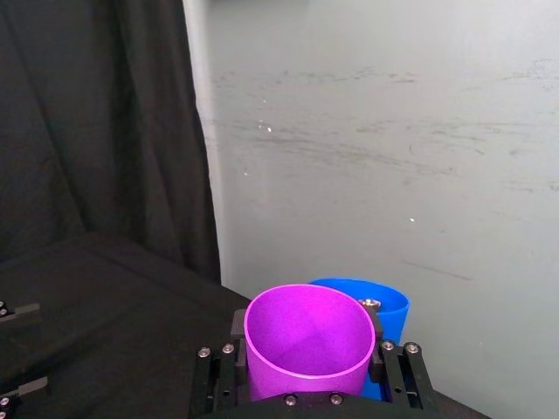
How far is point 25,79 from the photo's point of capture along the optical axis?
0.600m

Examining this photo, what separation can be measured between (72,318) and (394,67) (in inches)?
24.20

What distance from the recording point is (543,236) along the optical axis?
0.494 m

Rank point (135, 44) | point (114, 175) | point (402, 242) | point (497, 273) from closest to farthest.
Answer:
point (497, 273), point (402, 242), point (135, 44), point (114, 175)

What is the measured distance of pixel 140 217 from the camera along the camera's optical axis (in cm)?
83.0

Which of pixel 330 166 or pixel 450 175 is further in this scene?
pixel 330 166

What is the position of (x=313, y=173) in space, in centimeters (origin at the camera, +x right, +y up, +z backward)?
(7.1, 7.6, -71.5)

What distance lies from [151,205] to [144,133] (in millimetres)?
174

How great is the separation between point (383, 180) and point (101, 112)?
576mm

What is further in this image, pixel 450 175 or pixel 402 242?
pixel 402 242

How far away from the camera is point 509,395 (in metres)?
0.616

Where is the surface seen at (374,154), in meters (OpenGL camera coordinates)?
(0.171, 0.099, -0.616)

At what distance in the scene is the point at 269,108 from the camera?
72.8 cm

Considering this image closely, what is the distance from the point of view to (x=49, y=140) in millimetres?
652

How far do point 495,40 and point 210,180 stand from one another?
2.183ft

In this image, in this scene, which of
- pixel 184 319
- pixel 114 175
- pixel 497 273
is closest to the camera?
pixel 184 319

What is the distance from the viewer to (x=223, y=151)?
0.865 m

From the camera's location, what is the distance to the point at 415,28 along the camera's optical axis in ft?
1.662

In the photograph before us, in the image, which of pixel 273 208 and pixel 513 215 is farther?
pixel 273 208

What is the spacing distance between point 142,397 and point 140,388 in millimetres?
13

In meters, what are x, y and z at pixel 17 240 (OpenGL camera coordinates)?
(-0.508, -0.059, -0.663)

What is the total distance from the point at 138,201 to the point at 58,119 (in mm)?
241

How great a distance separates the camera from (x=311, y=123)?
0.675 meters
